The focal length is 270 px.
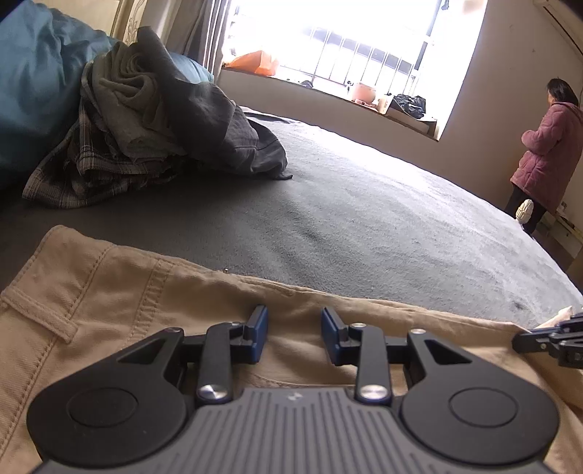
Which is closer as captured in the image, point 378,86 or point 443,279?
point 443,279

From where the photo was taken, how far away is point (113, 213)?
19.3 cm

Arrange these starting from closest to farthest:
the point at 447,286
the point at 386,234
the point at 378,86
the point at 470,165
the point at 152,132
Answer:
the point at 152,132, the point at 447,286, the point at 386,234, the point at 470,165, the point at 378,86

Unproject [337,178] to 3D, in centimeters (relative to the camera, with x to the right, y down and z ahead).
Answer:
(6.6, -10.3, 42.2)

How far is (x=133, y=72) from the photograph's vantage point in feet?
0.629

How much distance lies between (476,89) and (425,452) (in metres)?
1.732

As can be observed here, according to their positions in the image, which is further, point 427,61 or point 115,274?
point 427,61

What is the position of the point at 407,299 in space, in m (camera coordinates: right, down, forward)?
(0.096, 0.049, 0.216)

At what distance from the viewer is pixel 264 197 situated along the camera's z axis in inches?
11.45

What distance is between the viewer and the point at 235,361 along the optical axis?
93 mm

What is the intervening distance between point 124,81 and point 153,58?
35 mm

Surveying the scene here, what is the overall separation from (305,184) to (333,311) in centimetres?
25.8

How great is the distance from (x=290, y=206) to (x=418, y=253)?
15.5cm

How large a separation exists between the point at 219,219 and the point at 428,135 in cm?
150.0

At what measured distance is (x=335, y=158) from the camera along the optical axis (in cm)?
51.9

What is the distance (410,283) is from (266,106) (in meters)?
1.326

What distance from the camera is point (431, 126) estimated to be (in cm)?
137.1

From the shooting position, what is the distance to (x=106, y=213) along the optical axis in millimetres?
190

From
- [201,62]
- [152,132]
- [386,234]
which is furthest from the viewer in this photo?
[201,62]

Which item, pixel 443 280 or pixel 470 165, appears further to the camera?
pixel 470 165

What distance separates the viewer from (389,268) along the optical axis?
0.248 meters

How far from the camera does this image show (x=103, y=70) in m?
0.186

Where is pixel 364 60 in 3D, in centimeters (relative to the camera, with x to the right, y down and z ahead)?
(48.3, -130.3, 157.6)
